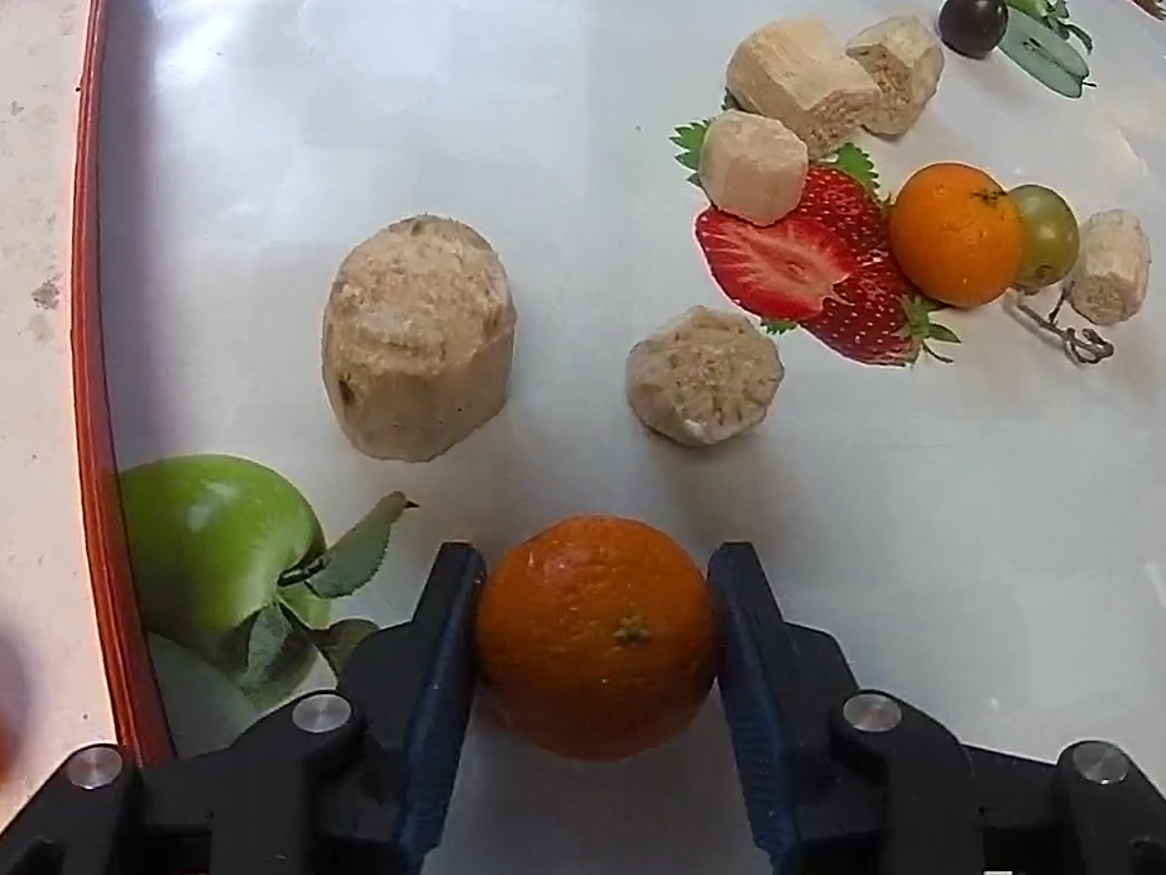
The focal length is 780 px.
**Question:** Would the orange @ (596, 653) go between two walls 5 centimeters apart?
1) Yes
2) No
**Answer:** 1

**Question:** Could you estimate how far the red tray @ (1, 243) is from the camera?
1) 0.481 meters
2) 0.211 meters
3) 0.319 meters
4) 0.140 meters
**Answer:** 4

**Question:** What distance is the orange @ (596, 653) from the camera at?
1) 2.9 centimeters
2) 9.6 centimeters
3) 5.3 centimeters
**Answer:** 2

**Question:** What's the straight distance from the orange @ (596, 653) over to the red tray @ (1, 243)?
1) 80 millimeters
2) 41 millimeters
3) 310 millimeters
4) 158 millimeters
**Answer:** 4

